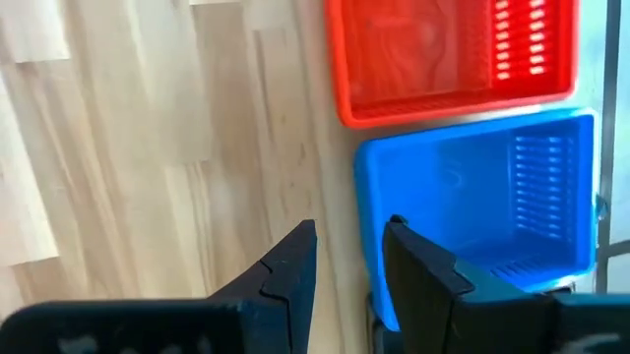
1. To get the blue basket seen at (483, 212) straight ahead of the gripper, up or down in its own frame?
down
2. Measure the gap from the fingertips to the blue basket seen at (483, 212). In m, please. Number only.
0.260
